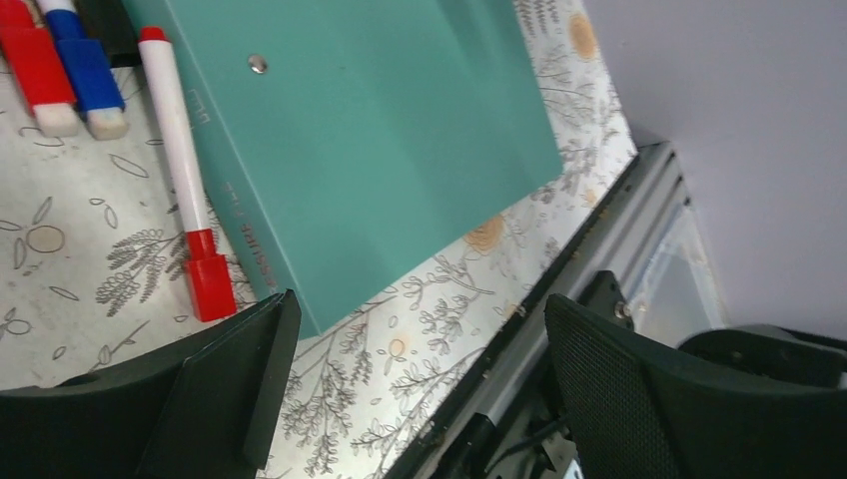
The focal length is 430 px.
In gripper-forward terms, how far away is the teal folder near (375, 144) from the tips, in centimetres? 9.2 centimetres
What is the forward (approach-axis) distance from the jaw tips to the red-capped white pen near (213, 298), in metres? 0.005 metres
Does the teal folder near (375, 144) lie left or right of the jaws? Left
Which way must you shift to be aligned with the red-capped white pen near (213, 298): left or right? Left
